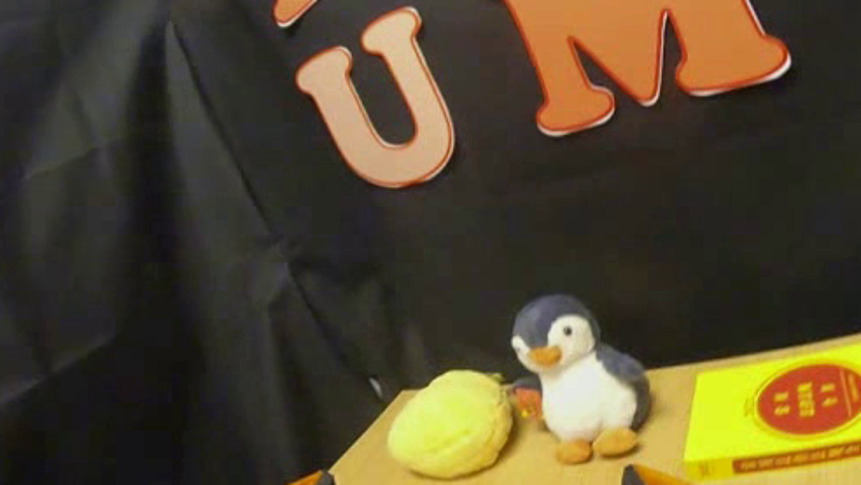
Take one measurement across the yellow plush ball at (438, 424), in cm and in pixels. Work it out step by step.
Real span ≈ 14.9 cm
Edges: (392, 424), (511, 424)
Span in pixels = 511 − 392 = 119 px
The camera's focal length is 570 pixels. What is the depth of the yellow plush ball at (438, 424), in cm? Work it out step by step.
Depth = focal length × real span ÷ span in pixels = 570 × 14.9 ÷ 119 = 71.4 cm
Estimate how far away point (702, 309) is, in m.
0.813
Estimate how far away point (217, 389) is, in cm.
108.8
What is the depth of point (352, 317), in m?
1.218
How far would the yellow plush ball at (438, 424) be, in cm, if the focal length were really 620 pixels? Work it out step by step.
Depth = focal length × real span ÷ span in pixels = 620 × 14.9 ÷ 119 = 77.6 cm
